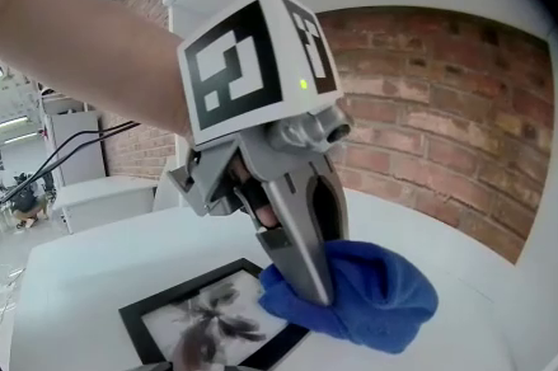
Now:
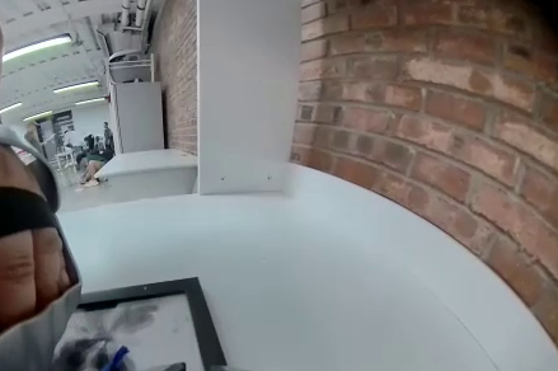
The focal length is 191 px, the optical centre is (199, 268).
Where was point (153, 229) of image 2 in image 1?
[167, 237]
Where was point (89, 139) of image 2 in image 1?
[21, 178]
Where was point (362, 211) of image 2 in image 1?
hidden
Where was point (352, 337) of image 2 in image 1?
hidden
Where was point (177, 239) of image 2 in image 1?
[196, 240]
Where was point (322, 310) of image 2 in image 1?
hidden
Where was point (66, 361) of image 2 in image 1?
[187, 342]
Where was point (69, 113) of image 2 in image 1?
out of view
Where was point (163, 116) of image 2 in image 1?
[101, 144]
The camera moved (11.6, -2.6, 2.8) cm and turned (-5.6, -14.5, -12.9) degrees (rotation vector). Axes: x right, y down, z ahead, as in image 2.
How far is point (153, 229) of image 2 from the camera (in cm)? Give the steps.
Same point in image 1: (167, 237)
Lens distortion: small
Corrected for the turn = (167, 237) rotated by (5.6, 14.5, 12.9) degrees = (225, 217)
Parallax in x = 225 - 153 = 72 px
Pixels from centre = 225 - 199 = 26 px
Depth = (focal length * move right - pixels from centre * move ahead) / parallax = (191 * 11.6 - 26 * 2.8) / 72 = (2215.6 - 72.8) / 72 = 2142.8 / 72 = 29.8 cm
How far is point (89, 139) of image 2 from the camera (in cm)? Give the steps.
Same point in image 1: (21, 178)
Lens distortion: too large to triangulate
Estimated depth ≈ 253.2 cm
